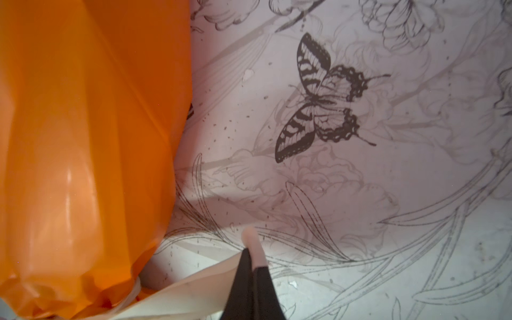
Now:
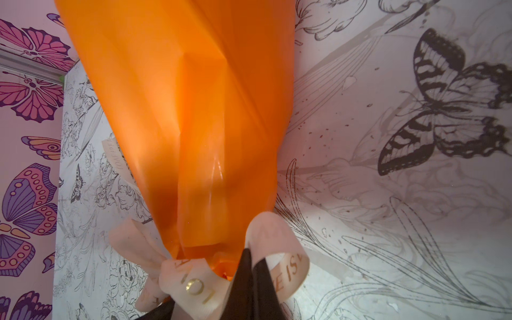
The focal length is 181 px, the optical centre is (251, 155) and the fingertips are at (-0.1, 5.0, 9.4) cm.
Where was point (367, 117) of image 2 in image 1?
[264, 108]
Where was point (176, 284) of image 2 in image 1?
out of view
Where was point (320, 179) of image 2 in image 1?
[226, 172]
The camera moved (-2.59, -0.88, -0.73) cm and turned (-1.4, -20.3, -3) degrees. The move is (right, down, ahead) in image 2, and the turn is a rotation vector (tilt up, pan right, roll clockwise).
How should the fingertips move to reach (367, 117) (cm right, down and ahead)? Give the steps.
Match in image 1: (264, 108)
Lens distortion: small
Corrected for the turn = (264, 108) rotated by (1.4, 20.3, 3) degrees = (336, 101)
Parallax in x = 336 - 367 = -31 px
Pixels from centre = 336 - 251 = 85 px
Depth = (focal length × move right - pixels from centre × move ahead) / parallax = (181 × (-2.59) - 85 × (-0.73)) / (-31) = (-468.79 - (-62.05)) / (-31) = -406.74 / (-31) = 13.1 cm
Right of the camera ≈ 8.4 cm
Down from the camera ≈ -2.6 cm
Offset = (right, down, depth) - fingertips = (8.4, -2.6, 13.1) - (-0.1, 5.0, 9.4) = (8.5, -7.6, 3.7) cm
Is that point where the fingertips would close? no
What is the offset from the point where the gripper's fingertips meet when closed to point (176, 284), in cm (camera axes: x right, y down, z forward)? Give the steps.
Match in image 1: out of view, so can't triangulate
Estimated depth ≈ 10.0 cm
Right of the camera ≈ -4.2 cm
Down from the camera ≈ 6.7 cm
Offset = (right, down, depth) - fingertips = (-4.2, 6.7, 10.0) - (-0.1, 5.0, 9.4) = (-4.1, 1.7, 0.6) cm
Is that point where the fingertips would close? maybe
